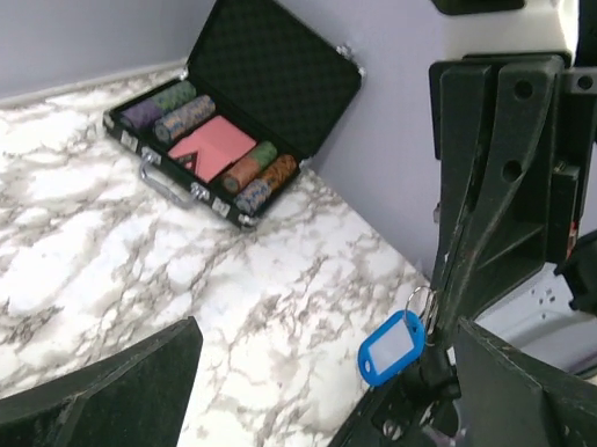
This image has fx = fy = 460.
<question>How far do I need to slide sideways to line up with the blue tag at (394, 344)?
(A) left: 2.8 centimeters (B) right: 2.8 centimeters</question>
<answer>(B)</answer>
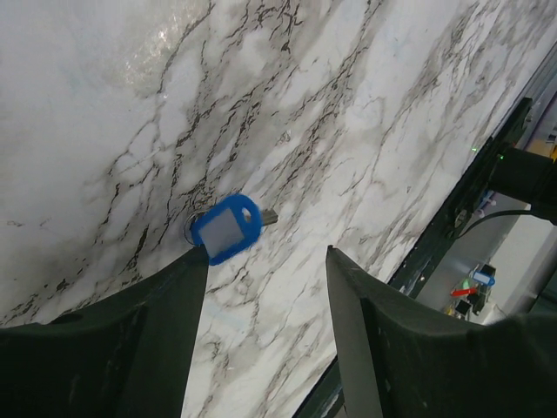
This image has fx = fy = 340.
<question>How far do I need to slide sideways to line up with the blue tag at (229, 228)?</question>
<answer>left: 1.6 centimeters</answer>
